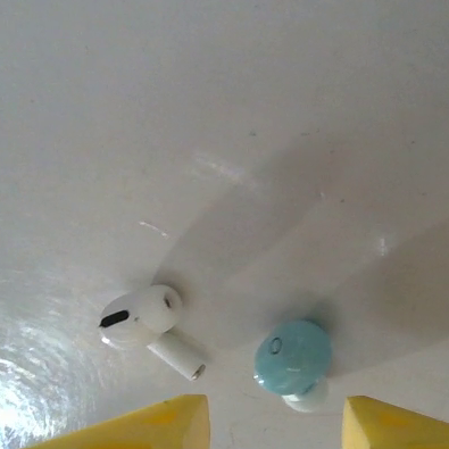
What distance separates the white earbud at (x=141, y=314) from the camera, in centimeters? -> About 11.6 centimeters.
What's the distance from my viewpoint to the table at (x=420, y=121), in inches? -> Looks like 3.1 inches.
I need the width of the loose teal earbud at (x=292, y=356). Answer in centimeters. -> 1.9 centimeters, roughly.
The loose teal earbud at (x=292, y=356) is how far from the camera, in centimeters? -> Close to 10.7 centimeters.
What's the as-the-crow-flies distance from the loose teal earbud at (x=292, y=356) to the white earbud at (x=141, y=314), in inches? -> roughly 1.6 inches
